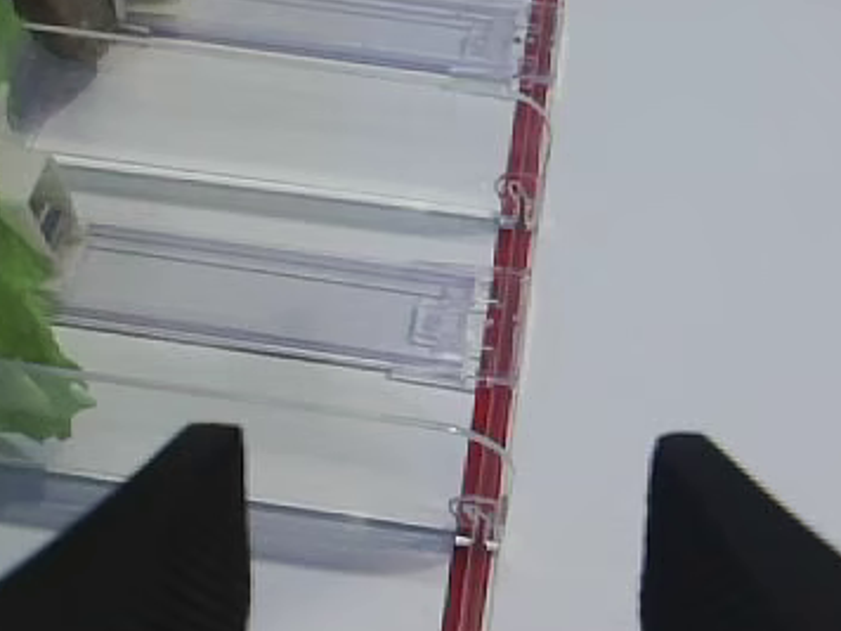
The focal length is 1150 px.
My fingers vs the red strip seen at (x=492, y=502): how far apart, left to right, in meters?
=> 0.009 to the right
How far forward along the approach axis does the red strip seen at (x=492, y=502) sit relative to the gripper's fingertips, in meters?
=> 0.154
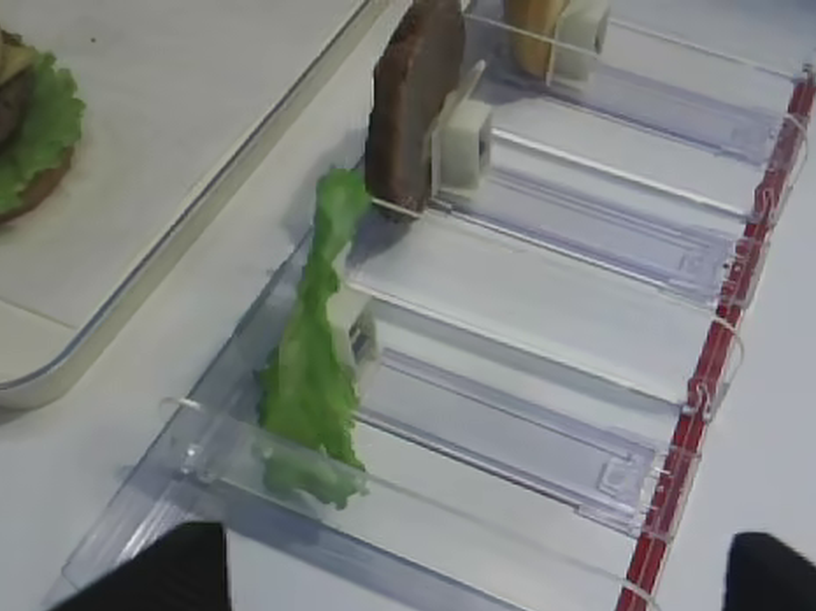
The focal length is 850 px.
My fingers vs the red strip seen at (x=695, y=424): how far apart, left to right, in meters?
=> 0.085 to the right
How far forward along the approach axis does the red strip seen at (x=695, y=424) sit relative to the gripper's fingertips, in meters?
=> 0.212
